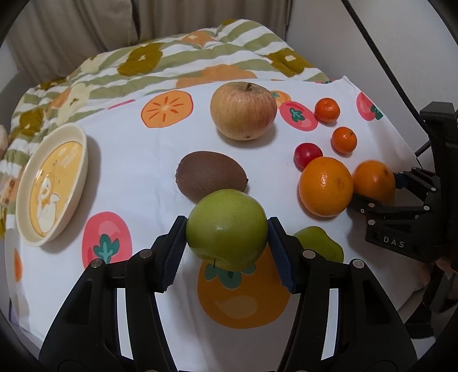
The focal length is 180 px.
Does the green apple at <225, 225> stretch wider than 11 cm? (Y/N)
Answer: N
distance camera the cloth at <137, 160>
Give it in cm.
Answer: 19.4
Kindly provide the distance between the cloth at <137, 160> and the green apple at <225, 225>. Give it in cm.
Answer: 15.5
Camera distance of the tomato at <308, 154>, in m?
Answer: 0.173
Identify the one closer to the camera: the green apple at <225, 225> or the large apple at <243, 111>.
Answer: green apple
